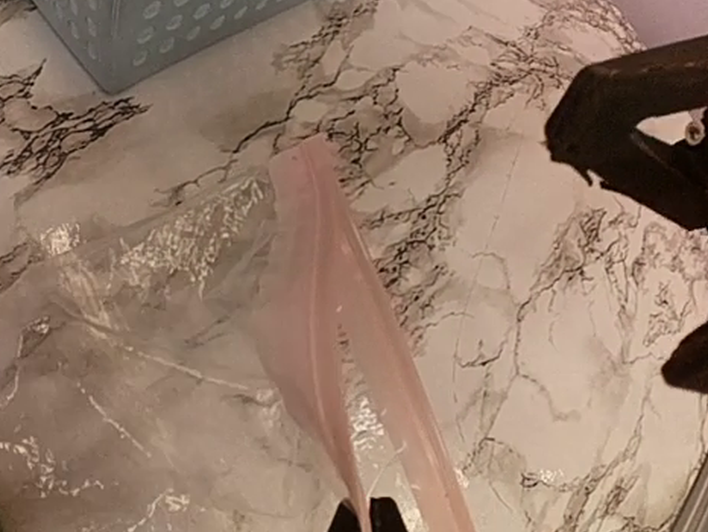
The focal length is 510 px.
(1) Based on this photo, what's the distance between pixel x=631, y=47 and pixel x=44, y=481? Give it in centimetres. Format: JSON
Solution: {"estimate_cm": 61.7}
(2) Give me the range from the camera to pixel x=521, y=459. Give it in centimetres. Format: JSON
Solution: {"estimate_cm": 24.2}
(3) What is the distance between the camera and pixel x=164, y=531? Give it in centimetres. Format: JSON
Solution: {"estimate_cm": 16.5}
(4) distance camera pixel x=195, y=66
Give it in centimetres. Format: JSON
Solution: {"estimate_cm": 23.2}
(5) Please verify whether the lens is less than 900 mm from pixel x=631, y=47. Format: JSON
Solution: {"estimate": true}
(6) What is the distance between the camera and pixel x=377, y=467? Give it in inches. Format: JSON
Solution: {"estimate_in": 8.1}
